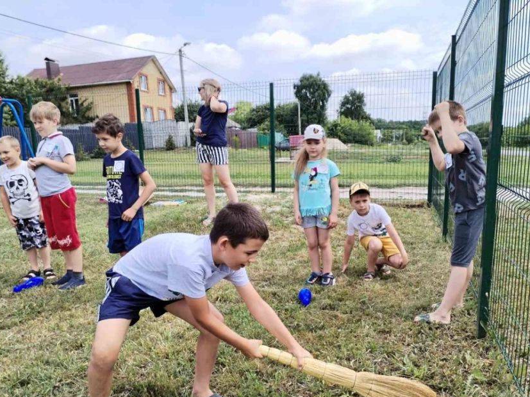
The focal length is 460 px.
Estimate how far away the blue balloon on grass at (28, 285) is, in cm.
472.7
